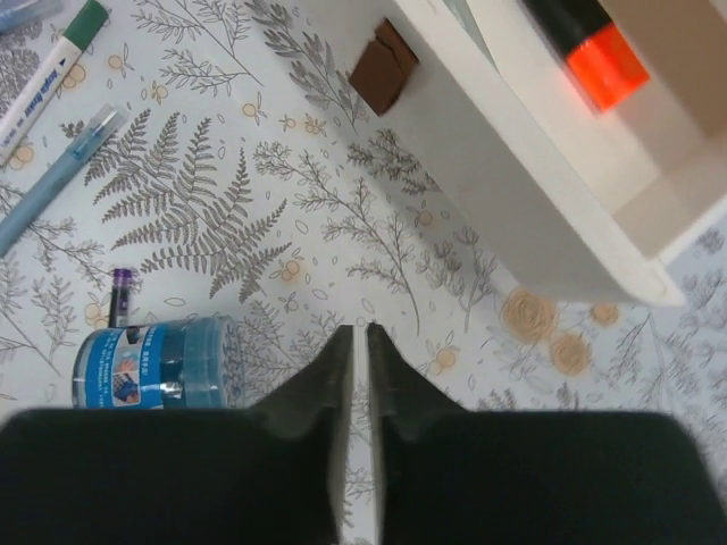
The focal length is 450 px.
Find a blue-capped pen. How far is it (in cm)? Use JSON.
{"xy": [109, 118], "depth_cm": 27.3}
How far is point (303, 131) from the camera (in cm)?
29.2
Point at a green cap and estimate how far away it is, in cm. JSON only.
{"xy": [84, 27], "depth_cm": 27.2}
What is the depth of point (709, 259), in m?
0.322
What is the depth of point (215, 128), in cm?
28.6
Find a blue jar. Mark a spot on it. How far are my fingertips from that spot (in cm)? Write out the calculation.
Where the fingertips would meet: pixel (359, 335), depth ~ 14.9 cm
Blue jar: pixel (183, 363), depth ~ 21.8 cm
Forward = object depth - fingertip depth = 21.8 - 14.9 = 6.9 cm
Right of the fingertips ~ -8.7 cm
Down from the fingertips ~ 2.3 cm
Distance = sqrt(forward**2 + right**2 + down**2) = sqrt(6.9**2 + (-8.7)**2 + 2.3**2) = 11.3 cm
